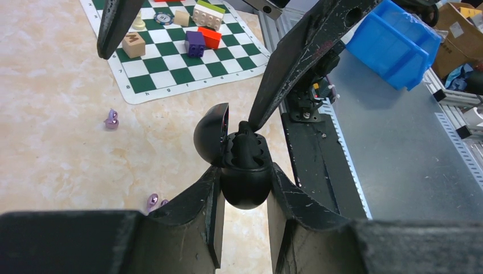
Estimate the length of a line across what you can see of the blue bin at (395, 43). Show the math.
Real span ≈ 17.8 cm
Opposite edges: (376, 72), (414, 17)
Apparent span = √((414 − 376)² + (72 − 17)²) = 67 px
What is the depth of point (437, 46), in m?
0.651
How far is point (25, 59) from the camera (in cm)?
38.3
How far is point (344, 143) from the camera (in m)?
0.498
